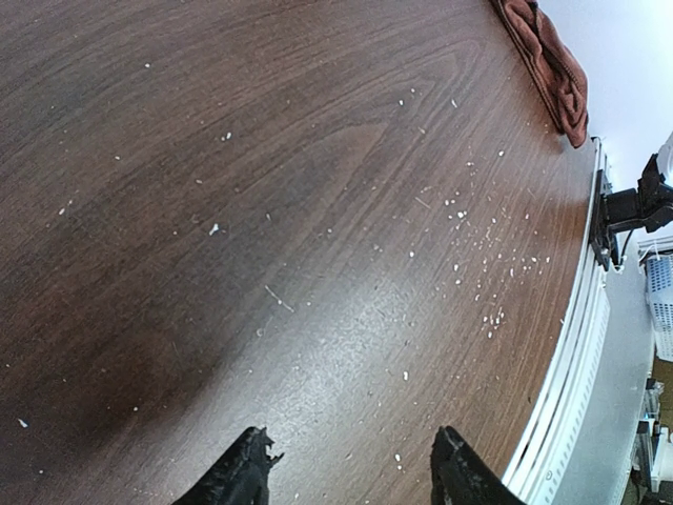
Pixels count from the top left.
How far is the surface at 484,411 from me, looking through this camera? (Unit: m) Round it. 0.23 metres
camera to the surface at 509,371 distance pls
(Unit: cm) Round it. 26 centimetres
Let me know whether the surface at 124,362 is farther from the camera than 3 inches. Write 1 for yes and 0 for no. 1
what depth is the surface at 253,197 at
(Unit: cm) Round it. 16 centimetres
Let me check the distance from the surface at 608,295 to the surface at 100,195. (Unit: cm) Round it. 58 centimetres
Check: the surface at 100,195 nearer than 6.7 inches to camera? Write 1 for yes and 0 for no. 1
